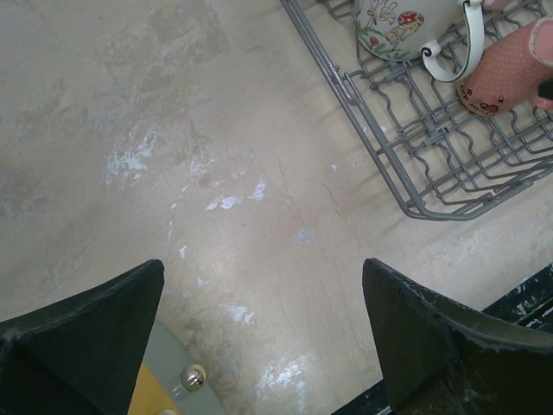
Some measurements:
From the fingertips, the distance to the cream mug comes to 29 cm.
